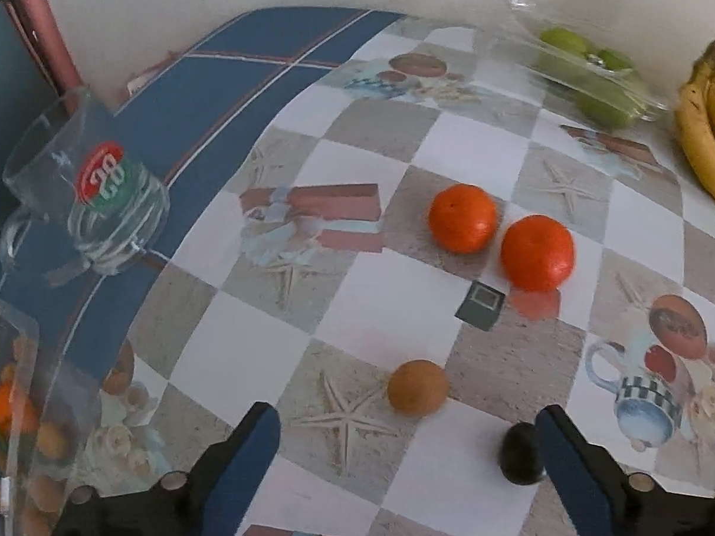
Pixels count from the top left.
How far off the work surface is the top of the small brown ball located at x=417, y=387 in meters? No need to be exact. It reaches 0.02 meters.
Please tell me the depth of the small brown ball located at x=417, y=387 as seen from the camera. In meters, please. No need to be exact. Estimated at 0.15 meters.
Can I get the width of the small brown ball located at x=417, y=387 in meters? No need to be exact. Somewhere near 0.03 meters.
